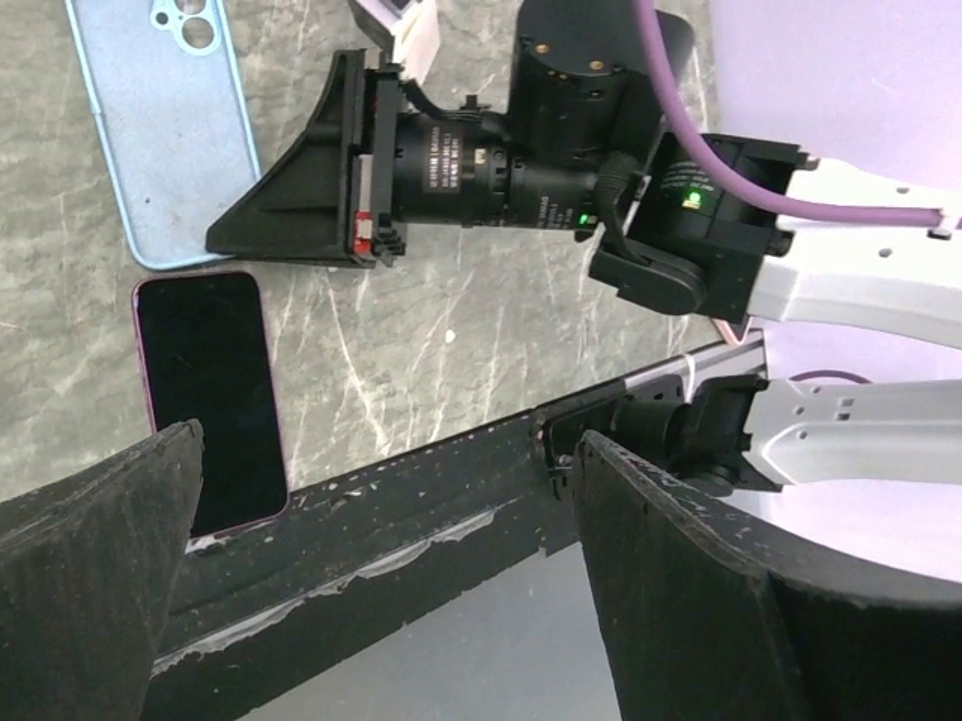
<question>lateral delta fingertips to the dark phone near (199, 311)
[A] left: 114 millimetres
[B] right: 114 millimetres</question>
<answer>A</answer>
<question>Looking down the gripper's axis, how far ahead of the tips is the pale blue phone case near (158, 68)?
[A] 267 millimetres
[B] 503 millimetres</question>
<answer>A</answer>
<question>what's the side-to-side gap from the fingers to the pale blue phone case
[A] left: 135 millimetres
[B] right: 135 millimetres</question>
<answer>A</answer>
